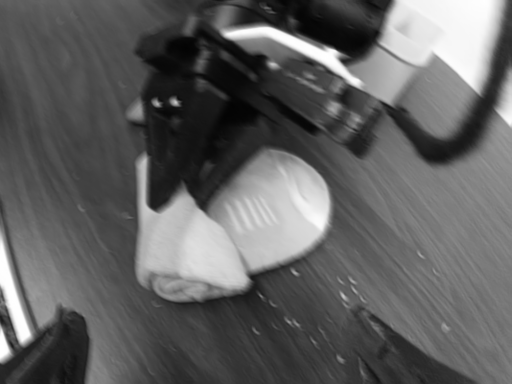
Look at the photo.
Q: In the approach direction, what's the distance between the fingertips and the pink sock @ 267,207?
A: 12.5 cm
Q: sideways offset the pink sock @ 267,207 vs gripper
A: 3.8 cm to the right
